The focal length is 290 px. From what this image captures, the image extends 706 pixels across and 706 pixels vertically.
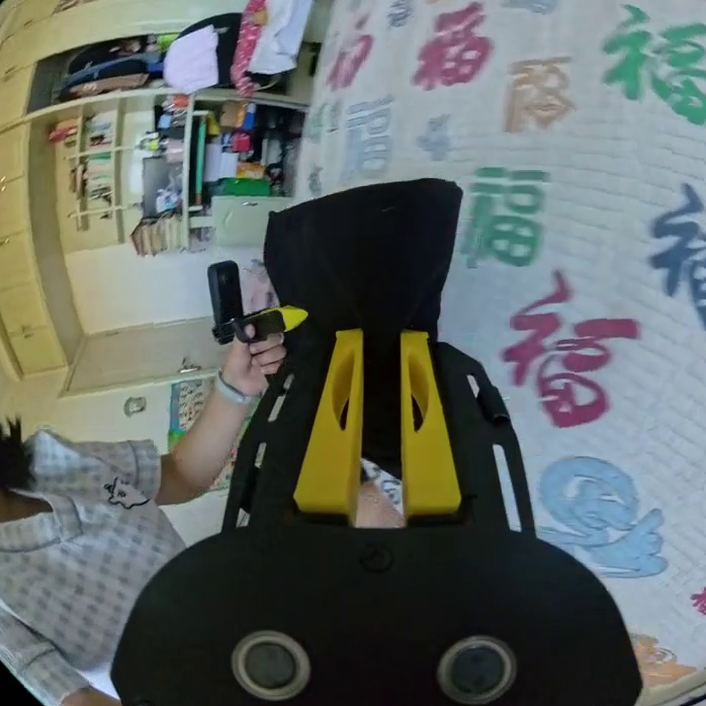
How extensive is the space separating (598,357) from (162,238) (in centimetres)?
303.6

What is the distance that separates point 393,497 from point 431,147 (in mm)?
550

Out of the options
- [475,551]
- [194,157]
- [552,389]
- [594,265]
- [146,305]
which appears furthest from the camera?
[146,305]

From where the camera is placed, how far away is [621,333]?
150mm

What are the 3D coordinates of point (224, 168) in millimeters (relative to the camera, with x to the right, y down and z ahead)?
(-1281, -1731, 2257)

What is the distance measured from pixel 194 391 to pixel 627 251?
2.84 meters

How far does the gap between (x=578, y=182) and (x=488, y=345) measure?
0.18 metres

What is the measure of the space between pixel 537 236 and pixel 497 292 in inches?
2.69

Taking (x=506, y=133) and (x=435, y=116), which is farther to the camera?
(x=435, y=116)

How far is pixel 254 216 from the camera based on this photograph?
7.986ft

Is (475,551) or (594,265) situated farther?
(594,265)

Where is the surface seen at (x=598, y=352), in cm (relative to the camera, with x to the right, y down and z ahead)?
(19.0, 0.2, 17.0)

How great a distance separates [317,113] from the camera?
1.828ft

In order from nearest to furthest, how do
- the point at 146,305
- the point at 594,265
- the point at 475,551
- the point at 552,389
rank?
the point at 475,551, the point at 594,265, the point at 552,389, the point at 146,305

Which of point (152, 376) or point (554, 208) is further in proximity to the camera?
point (152, 376)

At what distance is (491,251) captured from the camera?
0.24m

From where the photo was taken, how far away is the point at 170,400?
7.687 ft

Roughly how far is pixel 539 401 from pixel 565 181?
7.69 inches

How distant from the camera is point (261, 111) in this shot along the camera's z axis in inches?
73.26

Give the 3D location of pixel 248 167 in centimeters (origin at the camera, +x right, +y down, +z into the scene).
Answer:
(-106.3, -177.5, 234.3)

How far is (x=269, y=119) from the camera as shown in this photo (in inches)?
76.27

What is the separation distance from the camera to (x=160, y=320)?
3048 millimetres

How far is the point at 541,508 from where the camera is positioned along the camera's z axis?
0.23 m
